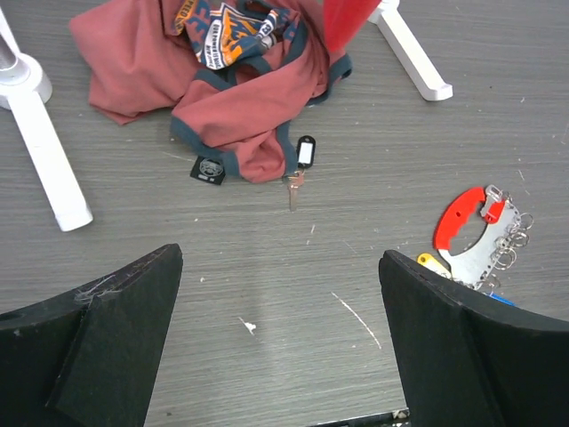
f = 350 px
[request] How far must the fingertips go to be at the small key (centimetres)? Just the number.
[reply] 27.3
